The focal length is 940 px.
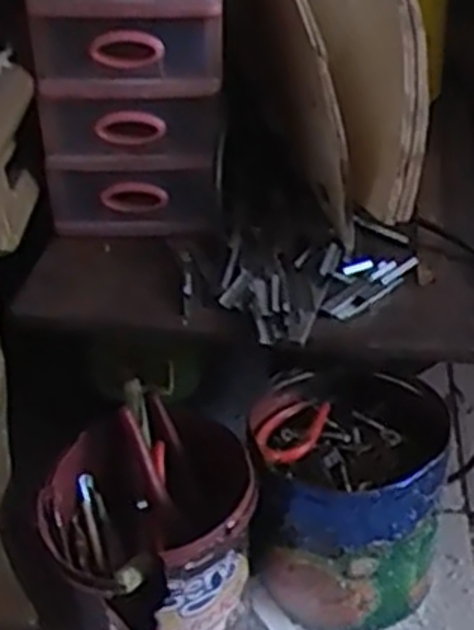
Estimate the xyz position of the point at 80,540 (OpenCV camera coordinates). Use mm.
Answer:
(-111, 161, 676)

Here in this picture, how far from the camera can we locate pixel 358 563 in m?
0.66

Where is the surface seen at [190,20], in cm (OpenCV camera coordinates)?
(-3.2, -20.1, 63.6)

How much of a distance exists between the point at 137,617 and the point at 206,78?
370 millimetres

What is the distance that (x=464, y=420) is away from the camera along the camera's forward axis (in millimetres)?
914

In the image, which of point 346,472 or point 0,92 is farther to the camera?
point 346,472

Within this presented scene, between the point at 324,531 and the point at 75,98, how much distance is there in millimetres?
344

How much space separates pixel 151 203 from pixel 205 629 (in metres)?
0.31

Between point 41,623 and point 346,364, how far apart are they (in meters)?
0.30

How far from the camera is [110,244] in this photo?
70.7 cm

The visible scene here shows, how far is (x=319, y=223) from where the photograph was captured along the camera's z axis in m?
0.69

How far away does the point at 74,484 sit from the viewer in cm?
68.0

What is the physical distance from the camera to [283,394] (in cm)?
74.8

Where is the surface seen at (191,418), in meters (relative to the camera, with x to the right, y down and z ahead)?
(-0.034, 0.079, 0.715)

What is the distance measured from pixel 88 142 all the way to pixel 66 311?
124 mm

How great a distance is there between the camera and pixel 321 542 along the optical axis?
652 mm

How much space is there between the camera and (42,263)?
700mm

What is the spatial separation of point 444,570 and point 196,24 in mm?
464

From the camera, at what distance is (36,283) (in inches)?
26.71

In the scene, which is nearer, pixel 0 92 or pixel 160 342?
pixel 0 92
